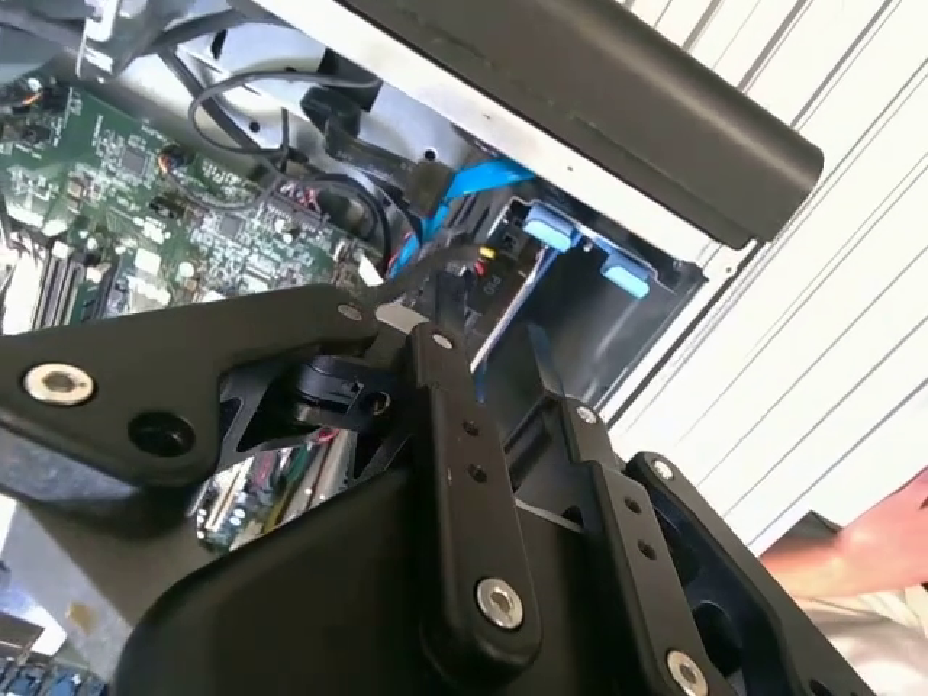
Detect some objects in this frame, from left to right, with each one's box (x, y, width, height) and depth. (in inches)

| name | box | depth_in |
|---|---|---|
| green circuit board | [0, 88, 376, 228] | 12.5 |
| black cable | [144, 10, 110, 45] | 7.7 |
| black cable | [158, 51, 126, 161] | 11.4 |
| black cable | [158, 51, 132, 127] | 12.1 |
| black cable | [187, 70, 193, 85] | 8.8 |
| black cable | [306, 174, 87, 102] | 12.3 |
| blue flat cable | [389, 160, 146, 117] | 6.9 |
| blue plastic latch | [522, 204, 52, 48] | 7.2 |
| blue plastic latch | [600, 251, 50, 48] | 7.4 |

